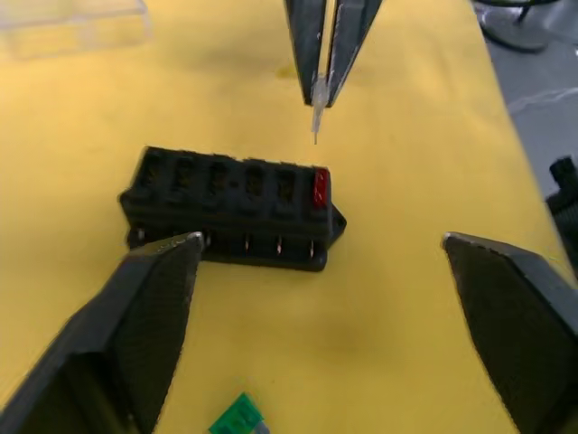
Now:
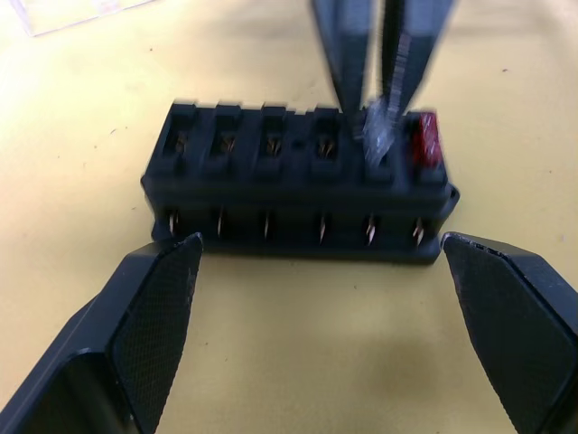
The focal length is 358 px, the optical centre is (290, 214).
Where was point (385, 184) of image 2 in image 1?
[289, 217]
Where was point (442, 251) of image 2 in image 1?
[327, 262]
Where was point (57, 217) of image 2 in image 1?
[42, 221]
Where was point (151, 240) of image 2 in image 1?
[120, 244]
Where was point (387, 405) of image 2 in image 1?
[281, 360]
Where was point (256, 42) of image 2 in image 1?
[211, 91]
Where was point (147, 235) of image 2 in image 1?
[117, 240]
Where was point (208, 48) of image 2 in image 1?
[171, 92]
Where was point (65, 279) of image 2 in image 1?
[50, 270]
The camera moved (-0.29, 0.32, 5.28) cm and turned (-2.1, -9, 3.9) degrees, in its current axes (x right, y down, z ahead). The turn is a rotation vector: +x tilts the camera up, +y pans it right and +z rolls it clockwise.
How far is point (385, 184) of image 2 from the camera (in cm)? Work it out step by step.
Match in image 1: (289, 217)
Lens distortion: small
Without the rotation = (289, 217) rotated by (2.1, 9, -3.9) degrees = (345, 202)
Shift in x = 345 - 385 = -40 px
Pixels from centre = 345 - 290 = 55 px
Depth = (focal length * move right - pixels from centre * move ahead) / shift = (358 * (-0.29) - 55 * 5.28) / (-40) = (-103.82 - 290.4) / (-40) = -394.22 / (-40) = 9.9 cm
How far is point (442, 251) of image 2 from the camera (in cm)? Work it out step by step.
Match in image 1: (327, 262)
Lens distortion: small
Without the rotation = (327, 262) rotated by (2.1, 9, -3.9) degrees = (388, 245)
Shift in x = 388 - 442 = -54 px
Pixels from centre = 388 - 290 = 98 px
Depth = (focal length * move right - pixels from centre * move ahead) / shift = (358 * (-0.29) - 98 * 5.28) / (-54) = (-103.82 - 517.44) / (-54) = -621.26 / (-54) = 11.5 cm
